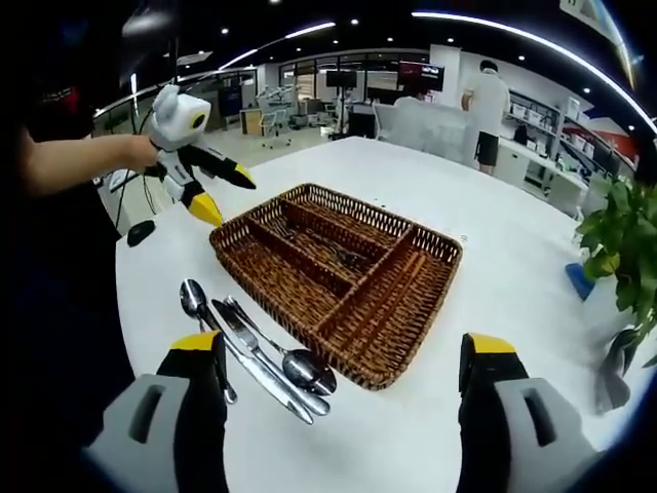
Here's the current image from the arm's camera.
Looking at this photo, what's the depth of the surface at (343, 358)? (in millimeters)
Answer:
Around 186 mm.
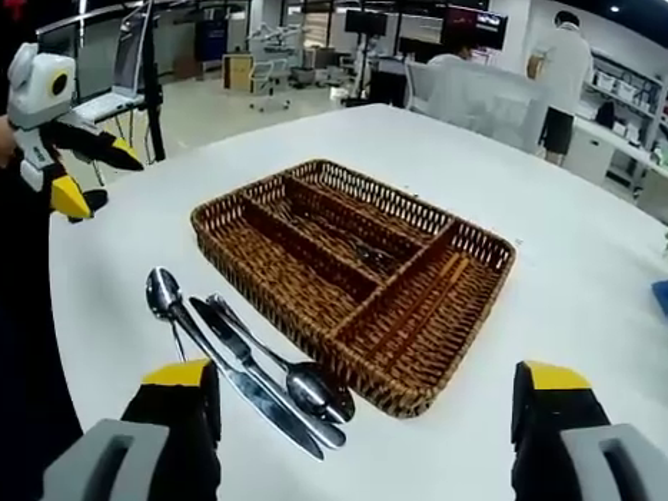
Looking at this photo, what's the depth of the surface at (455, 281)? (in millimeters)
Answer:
Around 354 mm.
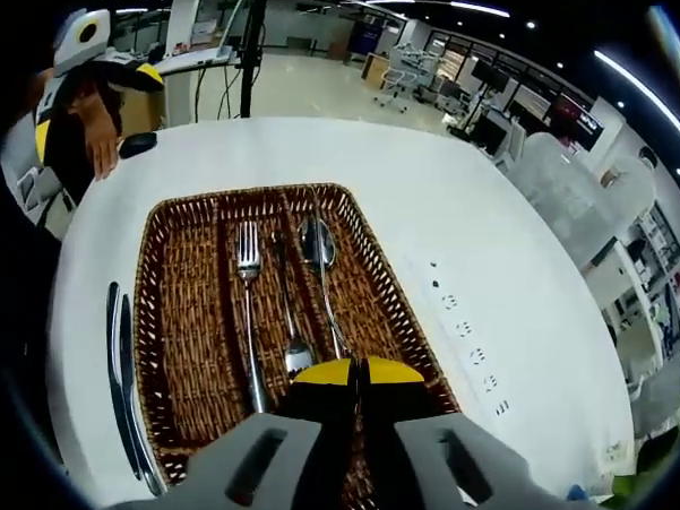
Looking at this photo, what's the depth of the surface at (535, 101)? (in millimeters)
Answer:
Around 2591 mm.
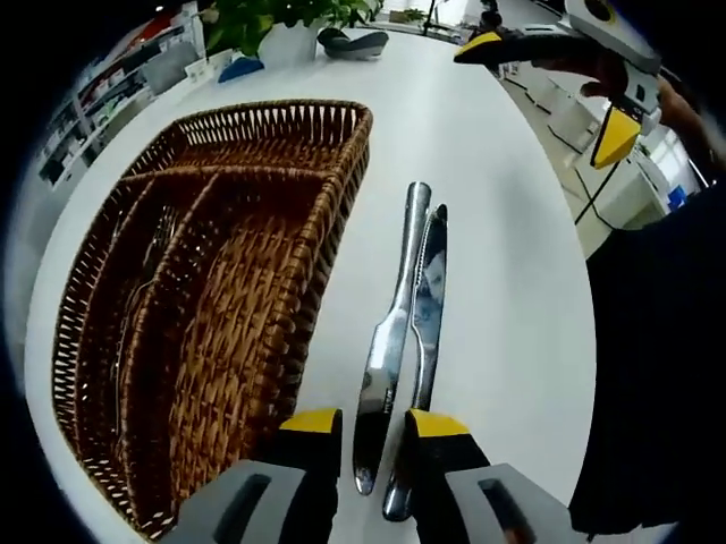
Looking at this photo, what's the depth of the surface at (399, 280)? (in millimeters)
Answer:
Around 147 mm.
